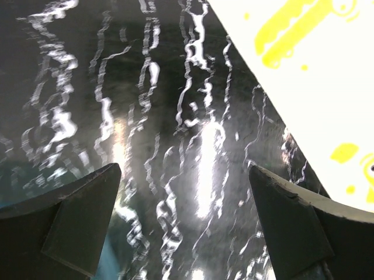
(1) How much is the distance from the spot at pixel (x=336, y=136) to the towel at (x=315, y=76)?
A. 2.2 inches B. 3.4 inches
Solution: B
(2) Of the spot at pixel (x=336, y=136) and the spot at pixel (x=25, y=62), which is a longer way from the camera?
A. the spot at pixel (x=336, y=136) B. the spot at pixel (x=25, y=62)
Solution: A
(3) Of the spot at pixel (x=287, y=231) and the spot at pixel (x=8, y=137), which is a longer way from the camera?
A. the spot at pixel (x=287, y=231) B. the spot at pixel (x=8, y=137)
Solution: B
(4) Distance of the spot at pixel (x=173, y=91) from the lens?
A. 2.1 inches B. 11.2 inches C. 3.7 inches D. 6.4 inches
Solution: B
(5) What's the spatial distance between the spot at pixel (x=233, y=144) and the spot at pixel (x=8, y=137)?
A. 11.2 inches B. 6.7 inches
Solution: A
